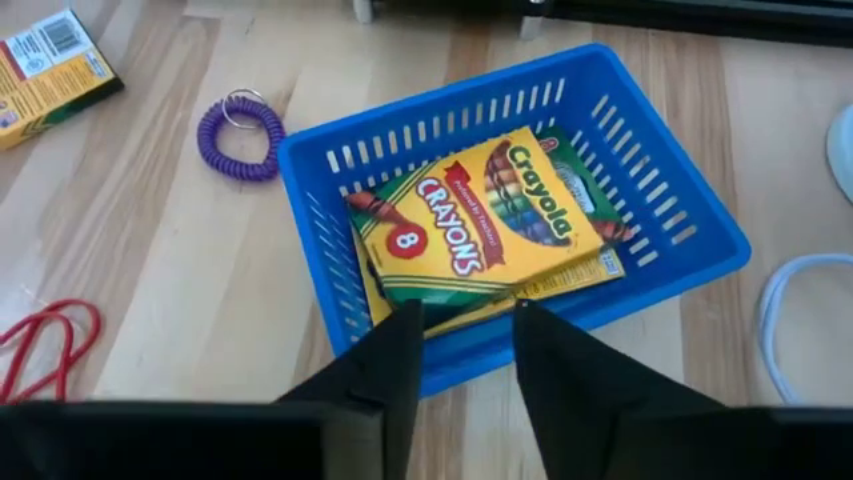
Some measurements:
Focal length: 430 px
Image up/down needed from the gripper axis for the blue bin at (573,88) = up
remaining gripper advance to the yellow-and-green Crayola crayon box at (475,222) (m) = 0.09
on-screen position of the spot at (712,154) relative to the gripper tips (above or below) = above
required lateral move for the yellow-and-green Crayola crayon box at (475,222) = right
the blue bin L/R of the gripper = right
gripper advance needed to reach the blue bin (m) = 0.12
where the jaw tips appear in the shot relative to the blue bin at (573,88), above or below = below
